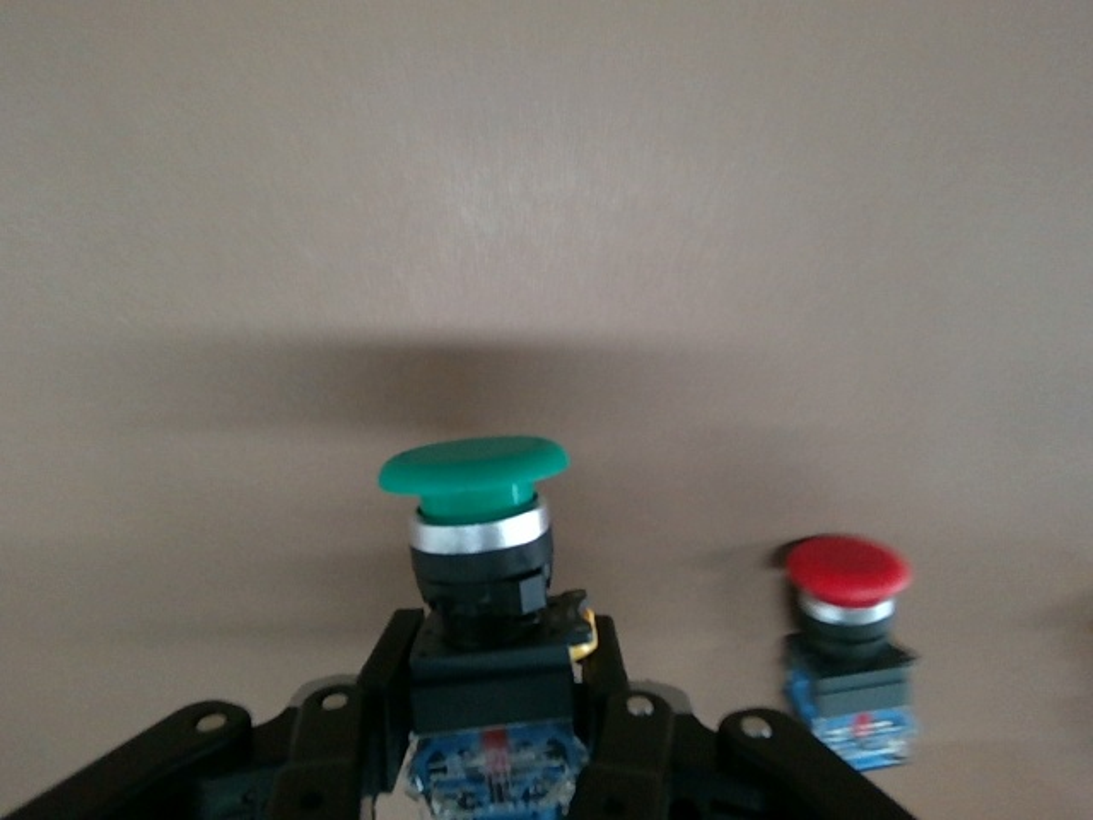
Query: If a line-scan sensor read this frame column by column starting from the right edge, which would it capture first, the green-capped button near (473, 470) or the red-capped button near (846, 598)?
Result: The red-capped button
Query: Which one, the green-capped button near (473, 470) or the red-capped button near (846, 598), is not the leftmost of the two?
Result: The red-capped button
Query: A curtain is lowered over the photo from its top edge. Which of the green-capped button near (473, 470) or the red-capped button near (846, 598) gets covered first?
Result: The green-capped button
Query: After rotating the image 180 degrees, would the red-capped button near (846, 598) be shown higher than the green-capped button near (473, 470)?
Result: Yes
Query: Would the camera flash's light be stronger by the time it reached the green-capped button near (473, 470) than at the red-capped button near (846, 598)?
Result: Yes
